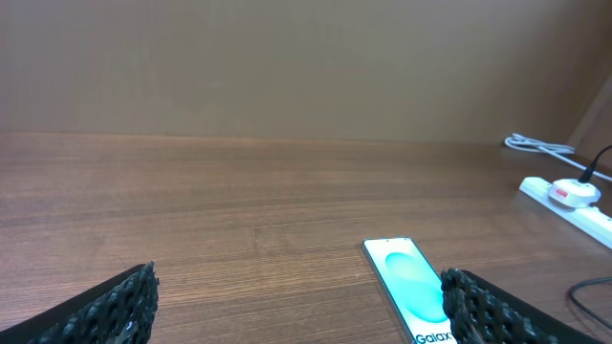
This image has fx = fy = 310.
Determine the left-right offset of the phone from the fingertips. Tell me briefly.
Answer: Looks like 11.5 cm right.
How far away does the phone sit from the point where this was shot? Tell me briefly.
Answer: I'd estimate 34.8 cm.
